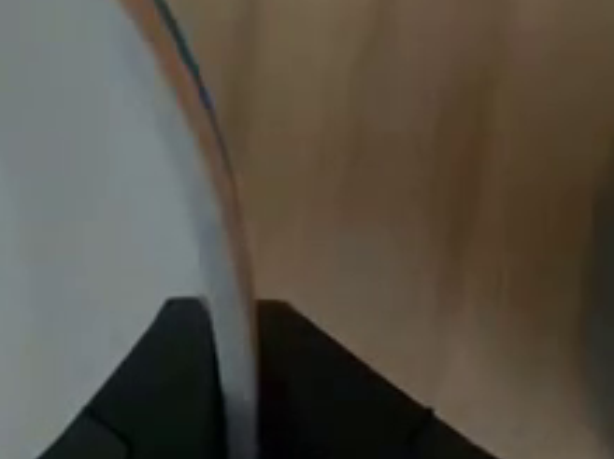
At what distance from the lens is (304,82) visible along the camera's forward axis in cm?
17.0

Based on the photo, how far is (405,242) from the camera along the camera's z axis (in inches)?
7.05

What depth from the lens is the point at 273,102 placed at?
170 mm

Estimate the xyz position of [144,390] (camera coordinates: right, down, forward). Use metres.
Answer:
(-0.014, 0.014, 0.078)

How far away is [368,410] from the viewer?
0.08 metres

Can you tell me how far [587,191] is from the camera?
0.592 ft

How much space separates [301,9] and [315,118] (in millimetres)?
20

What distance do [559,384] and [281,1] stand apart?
0.09m

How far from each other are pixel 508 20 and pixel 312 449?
0.12m

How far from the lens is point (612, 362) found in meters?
0.19

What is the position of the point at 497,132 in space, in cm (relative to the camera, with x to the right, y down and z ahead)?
(3.5, -1.8, 17.6)

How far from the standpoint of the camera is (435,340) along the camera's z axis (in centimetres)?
18.5

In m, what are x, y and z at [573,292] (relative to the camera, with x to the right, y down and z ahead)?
(0.050, 0.012, 0.185)

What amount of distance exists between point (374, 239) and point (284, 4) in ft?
0.16

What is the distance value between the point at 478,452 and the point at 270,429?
22 millimetres

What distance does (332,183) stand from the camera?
0.17 m

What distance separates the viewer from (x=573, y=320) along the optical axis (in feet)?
0.61
